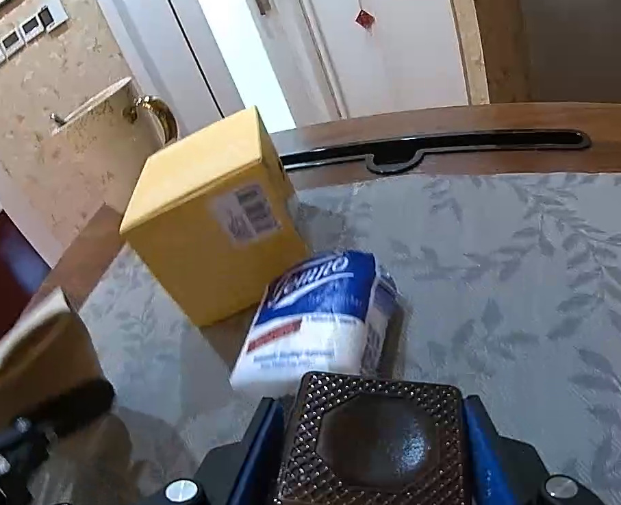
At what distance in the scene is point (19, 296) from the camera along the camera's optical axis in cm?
152.7

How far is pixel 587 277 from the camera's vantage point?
0.150m

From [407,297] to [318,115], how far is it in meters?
1.890

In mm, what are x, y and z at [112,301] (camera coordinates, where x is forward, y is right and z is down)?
(272, -140, 30)

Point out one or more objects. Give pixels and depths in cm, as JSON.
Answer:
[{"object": "mat", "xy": [598, 292], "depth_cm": 14.3}, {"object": "dark square tray", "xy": [376, 464], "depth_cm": 8.4}]

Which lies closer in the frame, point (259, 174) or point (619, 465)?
point (619, 465)

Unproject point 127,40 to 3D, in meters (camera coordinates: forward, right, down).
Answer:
(1.384, -0.735, -0.837)

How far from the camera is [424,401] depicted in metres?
0.098

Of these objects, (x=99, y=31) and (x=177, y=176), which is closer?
(x=177, y=176)

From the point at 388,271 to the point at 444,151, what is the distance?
0.110 meters

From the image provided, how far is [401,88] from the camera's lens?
149.6cm

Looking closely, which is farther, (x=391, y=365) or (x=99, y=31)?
(x=99, y=31)

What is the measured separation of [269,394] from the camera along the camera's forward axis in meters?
0.152

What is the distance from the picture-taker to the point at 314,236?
9.26 inches

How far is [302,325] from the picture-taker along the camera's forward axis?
0.154m

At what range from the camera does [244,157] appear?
173 mm

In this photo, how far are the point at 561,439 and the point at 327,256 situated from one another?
0.117 metres

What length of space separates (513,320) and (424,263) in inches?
2.09
